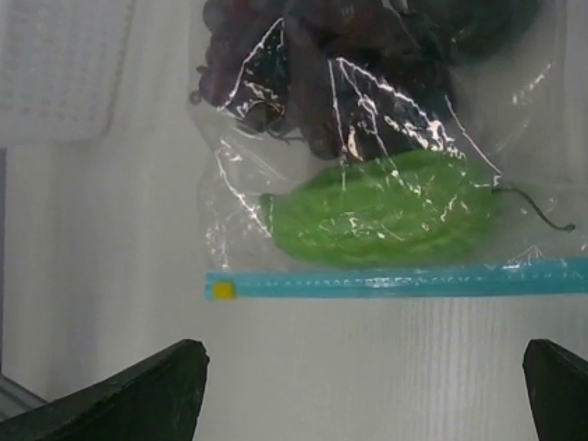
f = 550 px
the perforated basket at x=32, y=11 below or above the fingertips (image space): above
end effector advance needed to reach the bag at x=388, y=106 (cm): 11.6
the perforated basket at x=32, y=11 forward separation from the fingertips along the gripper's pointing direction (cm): 31.2
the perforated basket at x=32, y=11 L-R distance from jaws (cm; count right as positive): -24.1
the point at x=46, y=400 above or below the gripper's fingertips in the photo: below
